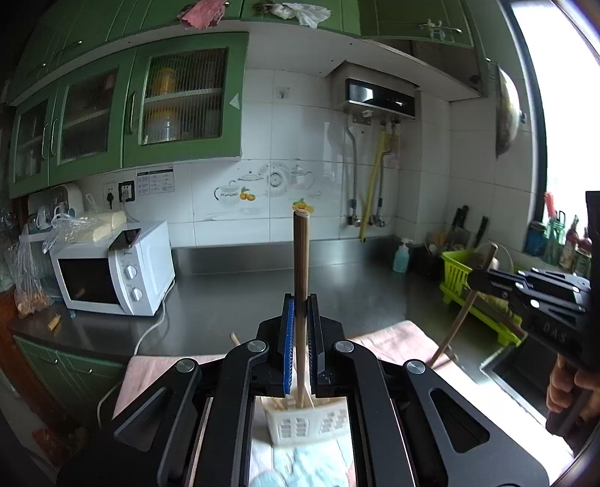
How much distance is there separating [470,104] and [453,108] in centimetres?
11.4

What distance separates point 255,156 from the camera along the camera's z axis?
900 mm

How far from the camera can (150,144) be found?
504 millimetres

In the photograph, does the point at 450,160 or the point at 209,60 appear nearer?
the point at 209,60

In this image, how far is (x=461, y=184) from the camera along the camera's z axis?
93.3 centimetres

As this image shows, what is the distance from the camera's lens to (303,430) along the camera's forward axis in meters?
0.26

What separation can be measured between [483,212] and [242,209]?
3.608 feet

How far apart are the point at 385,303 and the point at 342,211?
487 mm

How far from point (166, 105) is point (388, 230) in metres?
1.14

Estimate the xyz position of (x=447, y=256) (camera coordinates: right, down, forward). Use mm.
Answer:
(562, 53, 772)

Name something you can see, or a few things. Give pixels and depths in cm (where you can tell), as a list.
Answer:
- brown chopstick (301, 255)
- steel counter (244, 292): 82.6 cm
- pink cloth (394, 333): 58.5 cm
- white slotted utensil holder (300, 423): 25.2 cm
- sink (514, 378)
- white microwave (113, 270): 50.9 cm

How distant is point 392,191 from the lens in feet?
3.61

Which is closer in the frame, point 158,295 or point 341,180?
point 158,295

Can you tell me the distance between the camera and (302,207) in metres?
1.02

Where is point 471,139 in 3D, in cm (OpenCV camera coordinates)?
(82.0, -50.2, 81.8)

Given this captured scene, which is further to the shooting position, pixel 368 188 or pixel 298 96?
pixel 368 188

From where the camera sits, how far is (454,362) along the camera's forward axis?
0.46m

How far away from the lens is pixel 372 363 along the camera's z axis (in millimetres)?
64
